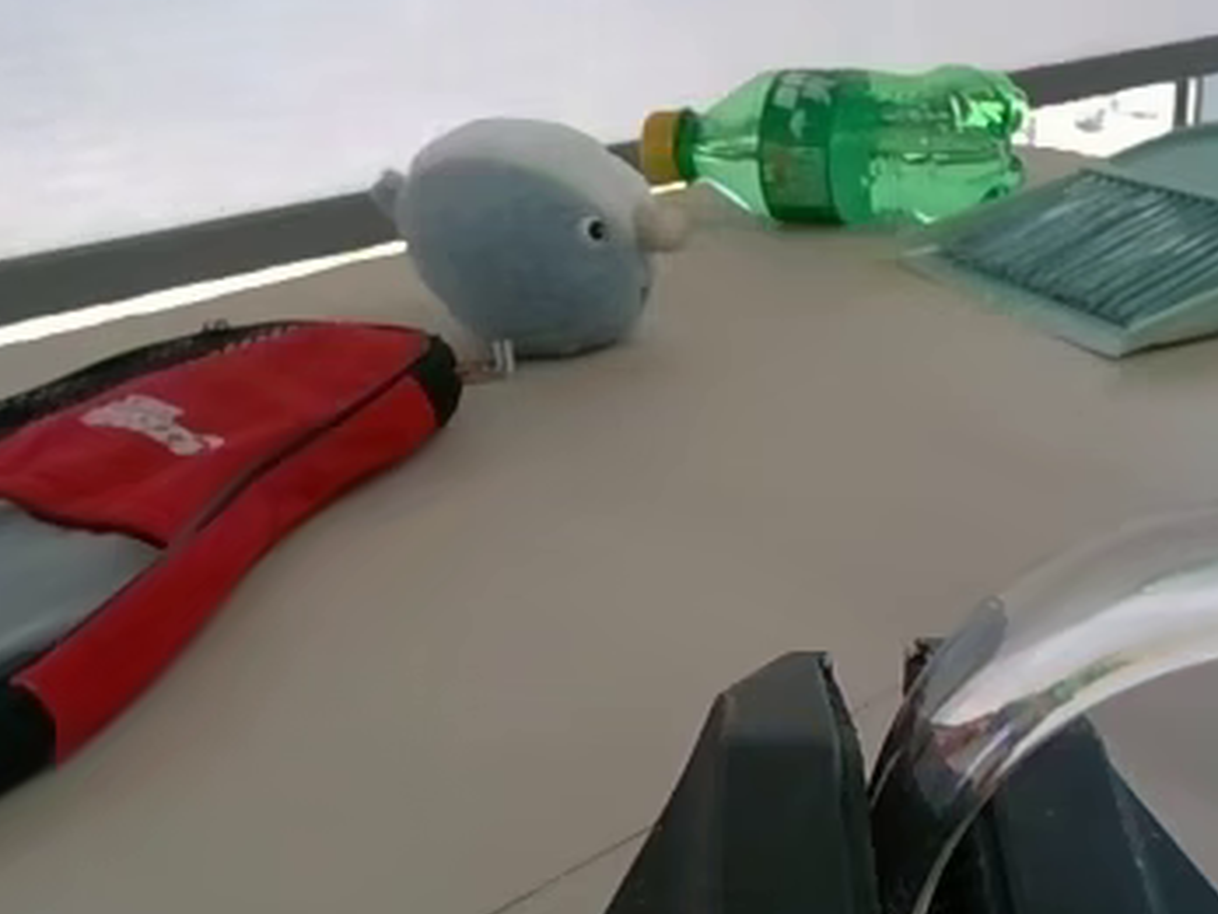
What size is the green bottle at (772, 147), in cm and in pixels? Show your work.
Real span ≈ 15.3 cm
Endpoints: (641, 150), (1009, 143)
Span in pixels = √((1009 - 641)² + (150 - 143)²) = 368 px
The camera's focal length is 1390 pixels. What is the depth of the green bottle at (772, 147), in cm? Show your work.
Depth = focal length × real span / span in pixels = 1390 × 15.3 / 368 = 57.8 cm
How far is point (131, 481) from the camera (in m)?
0.30
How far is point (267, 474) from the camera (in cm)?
31.3
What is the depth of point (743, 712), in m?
0.08
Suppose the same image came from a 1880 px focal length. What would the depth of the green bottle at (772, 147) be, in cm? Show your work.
Depth = focal length × real span / span in pixels = 1880 × 15.3 / 368 = 78.2 cm
